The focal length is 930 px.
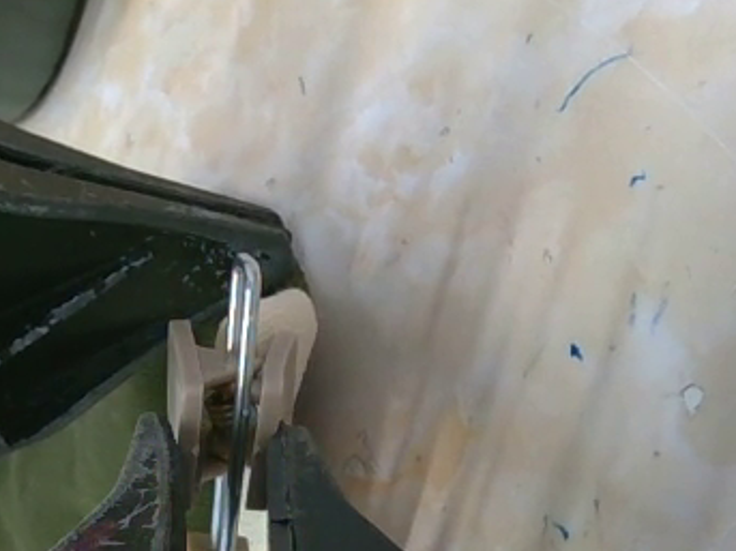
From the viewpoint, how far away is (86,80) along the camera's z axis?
1.327 feet

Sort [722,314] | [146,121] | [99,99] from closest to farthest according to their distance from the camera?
[722,314] → [146,121] → [99,99]

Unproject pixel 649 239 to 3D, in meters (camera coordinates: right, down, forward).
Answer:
(0.052, -0.007, 0.181)

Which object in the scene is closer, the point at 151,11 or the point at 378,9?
the point at 378,9

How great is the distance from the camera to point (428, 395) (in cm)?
21.0

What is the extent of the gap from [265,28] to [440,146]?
103 mm

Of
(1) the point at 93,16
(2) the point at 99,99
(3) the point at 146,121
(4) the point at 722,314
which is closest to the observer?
(4) the point at 722,314

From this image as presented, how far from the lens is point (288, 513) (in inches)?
3.98

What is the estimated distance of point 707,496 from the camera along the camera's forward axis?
6.29 inches

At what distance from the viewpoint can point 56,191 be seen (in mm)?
180

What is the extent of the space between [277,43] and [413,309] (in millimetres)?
117

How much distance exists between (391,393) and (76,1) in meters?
0.29

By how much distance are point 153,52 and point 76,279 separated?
0.19 m

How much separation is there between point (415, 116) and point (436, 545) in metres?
0.11

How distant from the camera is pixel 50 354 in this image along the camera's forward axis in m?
0.20

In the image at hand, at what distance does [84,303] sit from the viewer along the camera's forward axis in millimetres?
195

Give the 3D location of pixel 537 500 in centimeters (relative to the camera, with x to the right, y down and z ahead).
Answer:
(3.2, 4.4, 18.3)

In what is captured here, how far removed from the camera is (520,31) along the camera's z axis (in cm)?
22.1

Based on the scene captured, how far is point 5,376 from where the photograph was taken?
7.42 inches

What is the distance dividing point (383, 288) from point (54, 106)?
0.26 m

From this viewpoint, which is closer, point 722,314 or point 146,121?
point 722,314

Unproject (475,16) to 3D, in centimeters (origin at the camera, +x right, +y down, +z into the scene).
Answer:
(2.5, -6.3, 23.3)

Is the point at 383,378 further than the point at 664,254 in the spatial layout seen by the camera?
Yes
